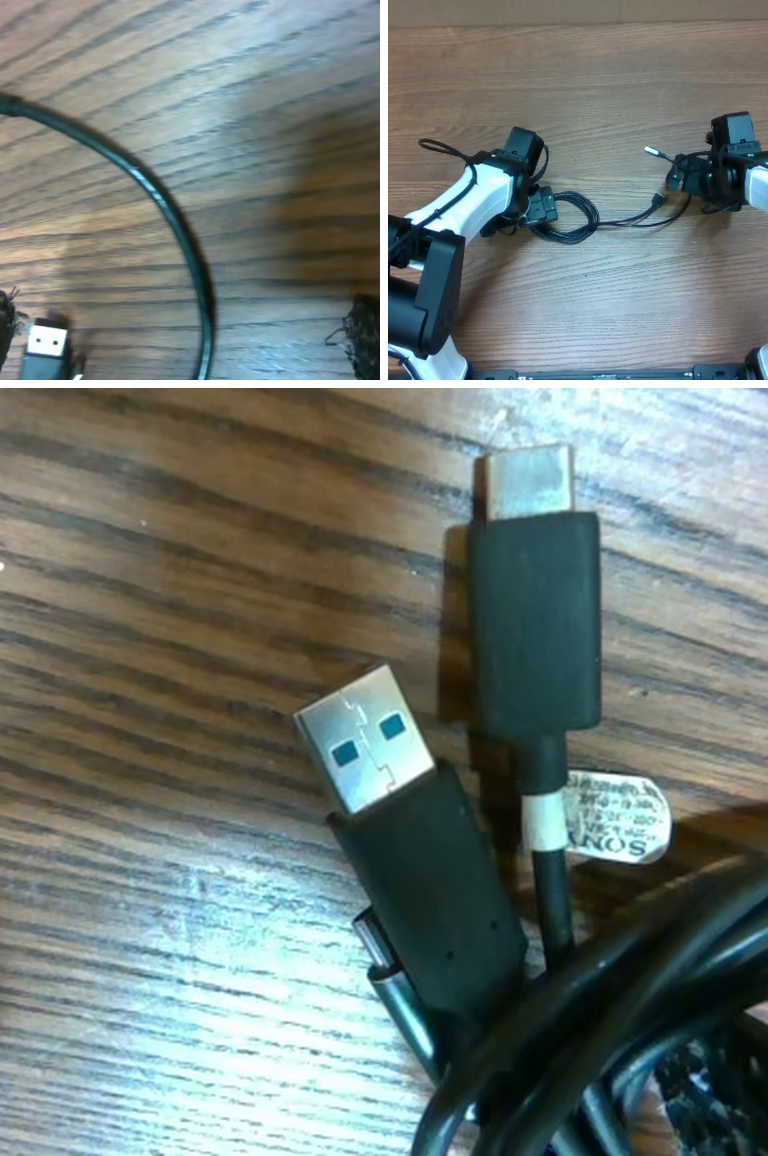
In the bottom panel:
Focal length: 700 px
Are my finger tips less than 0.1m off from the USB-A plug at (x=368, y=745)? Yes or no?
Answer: yes
